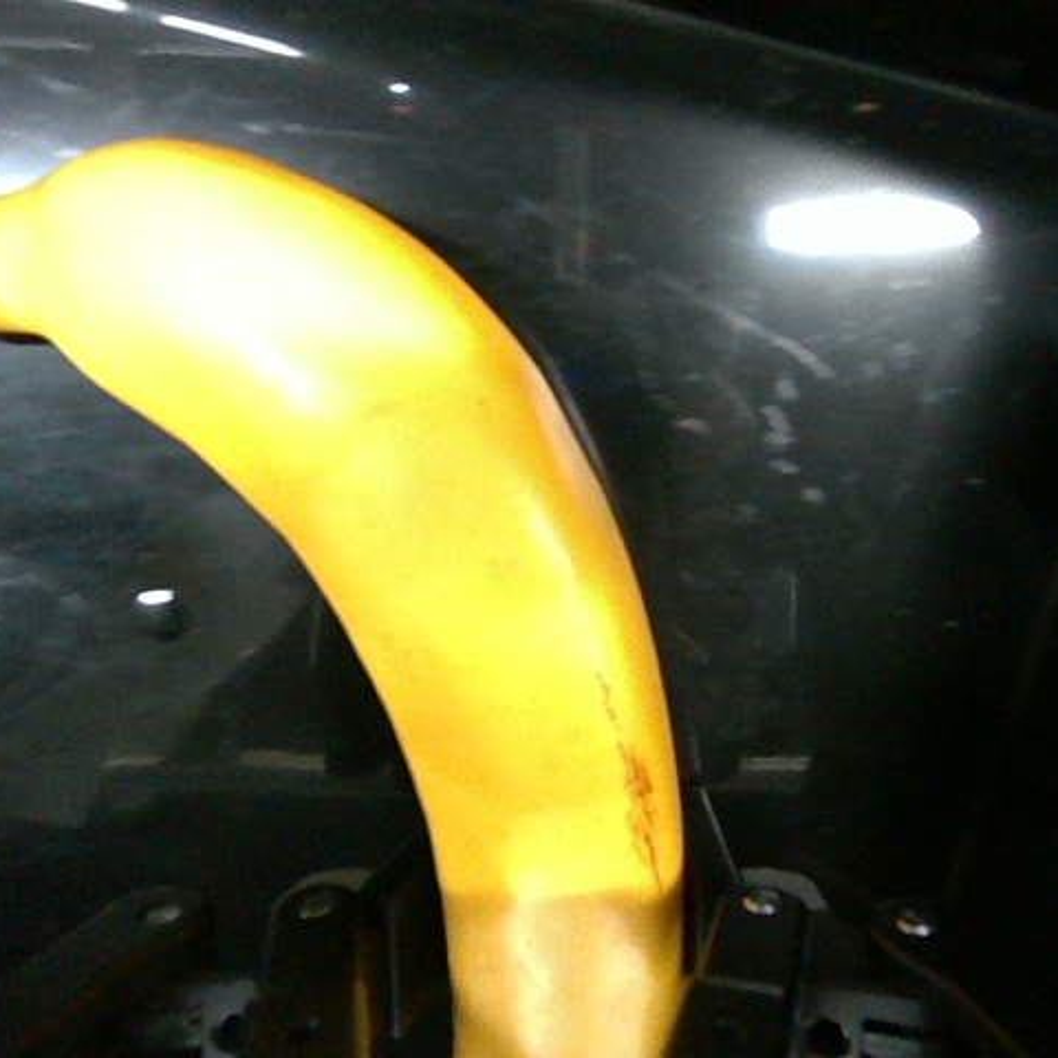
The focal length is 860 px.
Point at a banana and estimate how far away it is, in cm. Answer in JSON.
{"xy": [230, 296], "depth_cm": 9.1}
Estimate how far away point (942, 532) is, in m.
0.144
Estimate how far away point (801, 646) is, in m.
0.148
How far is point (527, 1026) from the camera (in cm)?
11.2
